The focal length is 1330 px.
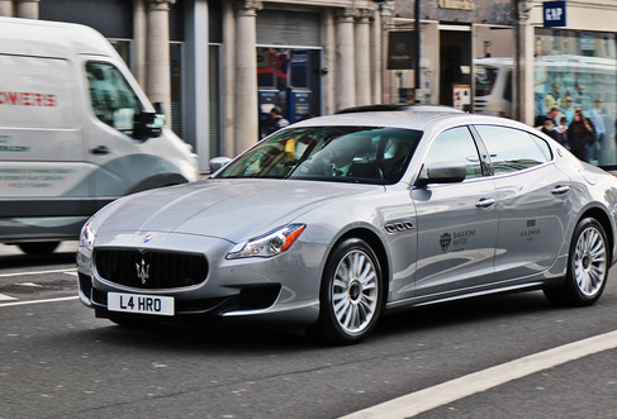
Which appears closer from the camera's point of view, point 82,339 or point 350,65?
point 82,339

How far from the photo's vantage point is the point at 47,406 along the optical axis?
6.25 metres

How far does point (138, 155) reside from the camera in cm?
1437

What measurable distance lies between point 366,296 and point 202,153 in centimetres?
1977

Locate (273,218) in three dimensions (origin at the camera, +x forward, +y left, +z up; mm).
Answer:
(7602, 203, -51)

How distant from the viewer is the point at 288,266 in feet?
24.7

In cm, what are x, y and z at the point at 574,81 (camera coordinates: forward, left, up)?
(3785, -762, 367)

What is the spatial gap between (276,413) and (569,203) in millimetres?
4300

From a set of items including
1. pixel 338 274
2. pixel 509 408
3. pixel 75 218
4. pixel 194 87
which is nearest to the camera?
pixel 509 408

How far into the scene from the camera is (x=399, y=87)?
105 feet

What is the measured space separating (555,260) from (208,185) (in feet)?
8.88

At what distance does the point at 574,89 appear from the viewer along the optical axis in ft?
124

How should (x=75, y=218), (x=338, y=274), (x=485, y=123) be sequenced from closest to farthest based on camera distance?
(x=338, y=274), (x=485, y=123), (x=75, y=218)

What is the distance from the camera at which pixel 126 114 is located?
14.3 meters

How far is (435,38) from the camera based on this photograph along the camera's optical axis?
3283 cm

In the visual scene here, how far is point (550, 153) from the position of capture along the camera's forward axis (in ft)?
32.6

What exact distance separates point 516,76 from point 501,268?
27.2 meters

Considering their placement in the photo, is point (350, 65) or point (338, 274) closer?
point (338, 274)

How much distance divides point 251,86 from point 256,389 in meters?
21.8

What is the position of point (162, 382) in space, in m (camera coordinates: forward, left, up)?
(6.83, 0.75, -0.89)

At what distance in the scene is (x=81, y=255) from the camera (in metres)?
8.14

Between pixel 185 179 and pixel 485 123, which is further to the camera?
pixel 185 179

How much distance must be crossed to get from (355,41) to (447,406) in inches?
990
